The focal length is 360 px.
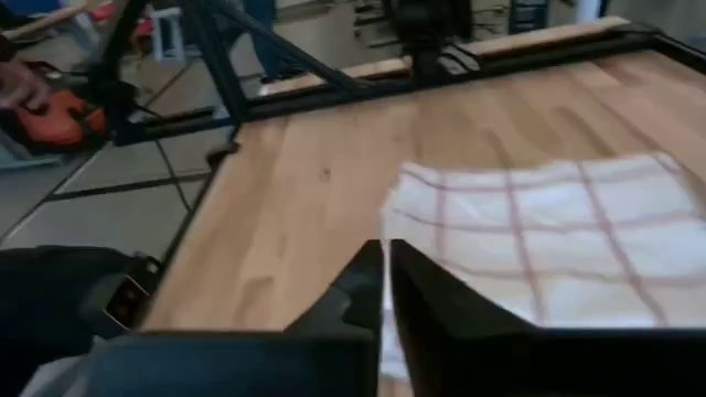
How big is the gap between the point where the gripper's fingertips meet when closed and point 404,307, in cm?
2.6

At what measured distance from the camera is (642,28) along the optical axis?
60.0 centimetres

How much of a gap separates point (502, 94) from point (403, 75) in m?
0.189

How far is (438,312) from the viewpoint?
63 mm

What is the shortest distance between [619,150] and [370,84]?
0.396 m

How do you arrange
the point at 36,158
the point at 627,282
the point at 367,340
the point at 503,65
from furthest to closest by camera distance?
1. the point at 36,158
2. the point at 503,65
3. the point at 627,282
4. the point at 367,340

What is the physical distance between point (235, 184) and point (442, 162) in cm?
29.6

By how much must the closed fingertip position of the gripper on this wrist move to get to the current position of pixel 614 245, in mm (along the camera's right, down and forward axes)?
(187, 17, 160)

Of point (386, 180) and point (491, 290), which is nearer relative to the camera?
point (491, 290)

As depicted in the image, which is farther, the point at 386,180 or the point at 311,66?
the point at 311,66

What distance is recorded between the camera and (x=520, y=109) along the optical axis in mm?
524

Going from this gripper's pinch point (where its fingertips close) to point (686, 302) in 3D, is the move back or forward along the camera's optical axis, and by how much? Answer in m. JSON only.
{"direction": "forward", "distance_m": 0.120}

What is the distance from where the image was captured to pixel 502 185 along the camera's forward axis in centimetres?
35.4

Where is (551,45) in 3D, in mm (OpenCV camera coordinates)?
(357, -277, 644)

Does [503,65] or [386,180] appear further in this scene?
[503,65]

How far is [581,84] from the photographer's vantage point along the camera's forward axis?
54.2 cm

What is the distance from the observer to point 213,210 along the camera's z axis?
1.602ft

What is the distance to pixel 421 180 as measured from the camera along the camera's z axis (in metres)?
0.385

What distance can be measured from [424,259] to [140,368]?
0.065m

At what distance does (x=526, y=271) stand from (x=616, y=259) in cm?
6.3

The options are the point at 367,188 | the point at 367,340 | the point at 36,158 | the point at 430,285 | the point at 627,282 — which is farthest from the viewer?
the point at 36,158

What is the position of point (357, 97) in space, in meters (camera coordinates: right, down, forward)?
(0.008, -0.184, 0.651)

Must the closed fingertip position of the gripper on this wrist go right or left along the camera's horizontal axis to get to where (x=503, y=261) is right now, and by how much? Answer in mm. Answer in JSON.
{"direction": "right", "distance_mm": 108}

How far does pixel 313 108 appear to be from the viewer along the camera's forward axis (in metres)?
0.663

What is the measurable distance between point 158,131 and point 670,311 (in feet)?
2.682

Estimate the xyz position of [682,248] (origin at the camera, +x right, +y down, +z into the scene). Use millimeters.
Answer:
(231, 35, 250)

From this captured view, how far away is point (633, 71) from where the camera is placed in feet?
1.775
